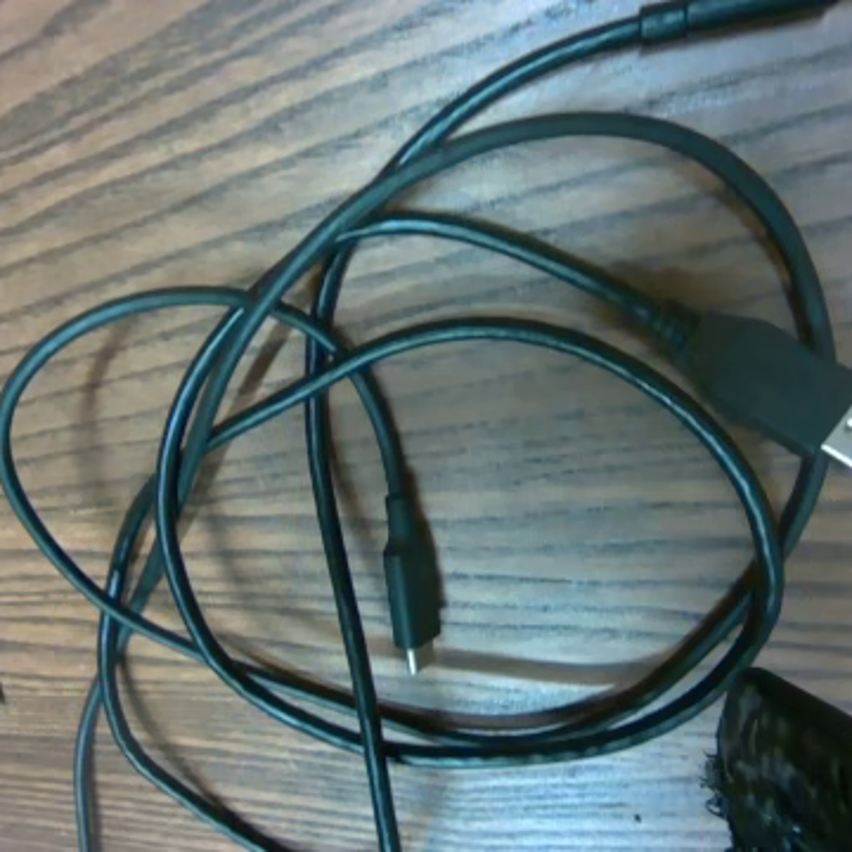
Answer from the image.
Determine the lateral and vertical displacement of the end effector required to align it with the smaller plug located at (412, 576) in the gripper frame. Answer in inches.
right: 0.5 inches and down: 1.3 inches

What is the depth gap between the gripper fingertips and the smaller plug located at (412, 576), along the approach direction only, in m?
0.072 meters

